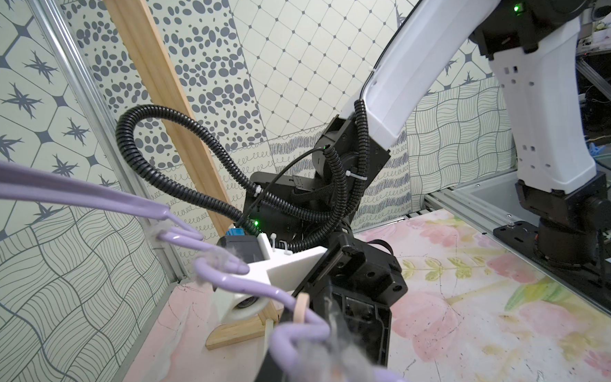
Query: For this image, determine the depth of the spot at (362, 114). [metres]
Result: 0.226 m
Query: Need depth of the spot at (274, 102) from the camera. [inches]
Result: 21.2 in
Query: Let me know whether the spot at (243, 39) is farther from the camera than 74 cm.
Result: nope
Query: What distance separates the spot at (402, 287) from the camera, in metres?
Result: 0.188 m
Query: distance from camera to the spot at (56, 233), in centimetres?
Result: 38.2 cm
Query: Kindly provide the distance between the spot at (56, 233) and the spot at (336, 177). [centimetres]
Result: 46.9 cm
